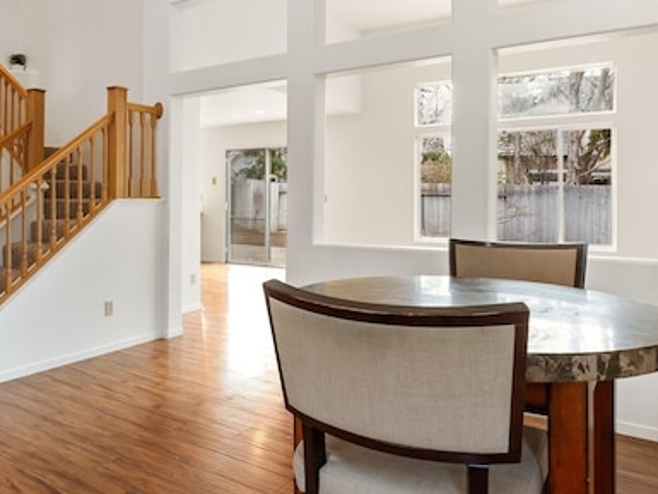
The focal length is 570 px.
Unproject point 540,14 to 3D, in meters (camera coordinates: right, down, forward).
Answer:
(1.17, -1.30, 3.21)

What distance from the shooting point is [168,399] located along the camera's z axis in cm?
351

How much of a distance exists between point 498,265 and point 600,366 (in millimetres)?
1359

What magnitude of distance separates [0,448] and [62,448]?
0.30 m

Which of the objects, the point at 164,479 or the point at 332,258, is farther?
the point at 332,258

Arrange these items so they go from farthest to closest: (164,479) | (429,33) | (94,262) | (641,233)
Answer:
(641,233) > (94,262) > (429,33) > (164,479)

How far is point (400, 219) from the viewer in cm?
841

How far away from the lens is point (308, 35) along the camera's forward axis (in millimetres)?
3966

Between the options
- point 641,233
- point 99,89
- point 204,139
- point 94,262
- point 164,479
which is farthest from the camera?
point 204,139

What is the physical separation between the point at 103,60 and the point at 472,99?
4219mm

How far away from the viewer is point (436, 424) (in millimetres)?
1094

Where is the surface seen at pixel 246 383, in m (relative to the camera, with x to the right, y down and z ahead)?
(-0.57, 0.92, 3.90)

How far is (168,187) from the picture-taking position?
190 inches

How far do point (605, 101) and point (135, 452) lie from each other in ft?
21.6

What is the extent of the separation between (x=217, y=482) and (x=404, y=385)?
1.76 meters

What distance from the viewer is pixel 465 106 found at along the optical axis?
11.3 ft

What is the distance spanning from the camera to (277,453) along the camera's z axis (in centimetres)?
286

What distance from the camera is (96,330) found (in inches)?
171

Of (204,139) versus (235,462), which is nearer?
(235,462)

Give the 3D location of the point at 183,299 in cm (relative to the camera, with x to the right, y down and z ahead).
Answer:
(-164, 58, 627)

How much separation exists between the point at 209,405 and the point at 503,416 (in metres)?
2.68

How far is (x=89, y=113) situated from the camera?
5.99 metres

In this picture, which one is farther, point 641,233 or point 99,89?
point 641,233
